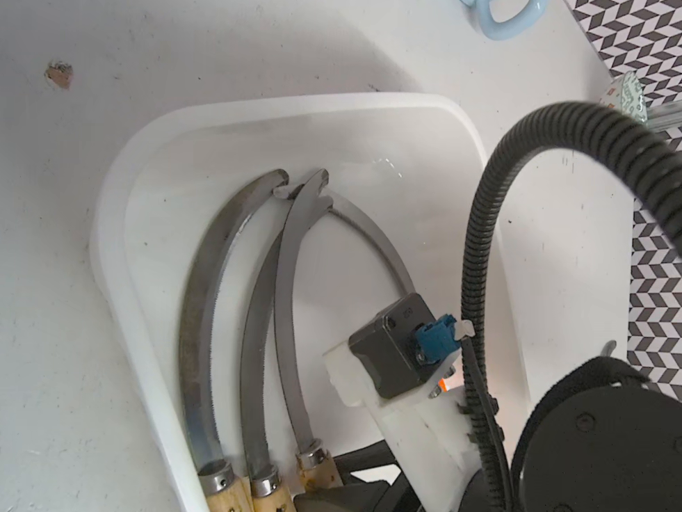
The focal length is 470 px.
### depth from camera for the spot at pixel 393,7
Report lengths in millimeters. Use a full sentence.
In camera coordinates, the spot at pixel 393,7 has a depth of 378 millimeters.

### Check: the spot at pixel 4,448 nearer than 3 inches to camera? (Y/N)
N

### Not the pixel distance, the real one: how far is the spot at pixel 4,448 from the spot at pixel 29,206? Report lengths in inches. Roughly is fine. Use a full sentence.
The direct distance between the spot at pixel 4,448 and the spot at pixel 29,206 works out to 4 inches.

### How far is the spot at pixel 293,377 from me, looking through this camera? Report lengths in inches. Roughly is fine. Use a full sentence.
Relative to the camera, the spot at pixel 293,377 sits at a depth of 12 inches.

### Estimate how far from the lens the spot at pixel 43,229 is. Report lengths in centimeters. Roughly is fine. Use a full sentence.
The range from the camera to the spot at pixel 43,229 is 23 centimeters.

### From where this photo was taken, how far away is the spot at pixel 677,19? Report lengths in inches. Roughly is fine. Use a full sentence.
From the lens, the spot at pixel 677,19 is about 24 inches away.

